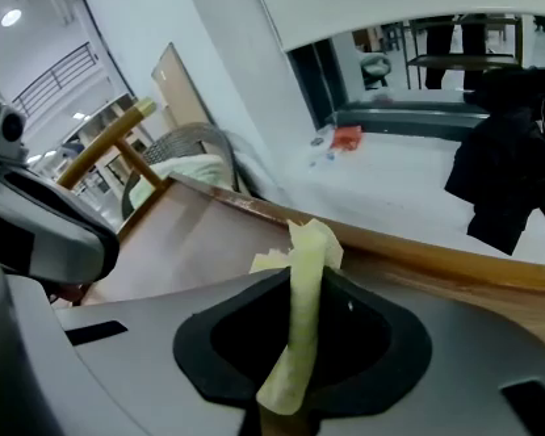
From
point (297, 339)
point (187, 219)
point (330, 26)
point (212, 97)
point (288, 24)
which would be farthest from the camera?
point (212, 97)

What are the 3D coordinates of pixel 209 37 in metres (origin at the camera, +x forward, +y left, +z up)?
(0.396, 0.195, 0.470)

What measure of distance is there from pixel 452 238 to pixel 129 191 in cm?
109.2

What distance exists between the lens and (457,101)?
453 mm

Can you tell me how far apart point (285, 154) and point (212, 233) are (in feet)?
1.898

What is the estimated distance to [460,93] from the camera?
48.9 cm

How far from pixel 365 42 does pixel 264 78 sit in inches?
117.87

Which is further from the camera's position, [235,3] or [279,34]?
[279,34]

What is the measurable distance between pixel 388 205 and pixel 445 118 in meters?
0.358

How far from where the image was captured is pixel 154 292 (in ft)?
0.658

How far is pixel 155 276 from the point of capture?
0.694ft

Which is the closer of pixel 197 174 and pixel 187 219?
pixel 187 219

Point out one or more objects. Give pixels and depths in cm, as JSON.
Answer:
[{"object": "pale yellow cloth", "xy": [298, 297], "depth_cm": 10.4}]

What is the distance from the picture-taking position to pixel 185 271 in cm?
19.1

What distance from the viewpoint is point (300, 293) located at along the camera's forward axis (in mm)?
104

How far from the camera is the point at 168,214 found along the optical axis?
274 millimetres

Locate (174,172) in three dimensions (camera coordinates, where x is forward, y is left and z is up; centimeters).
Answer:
(33.4, 17.6, 7.3)

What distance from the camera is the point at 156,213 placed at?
0.299 metres
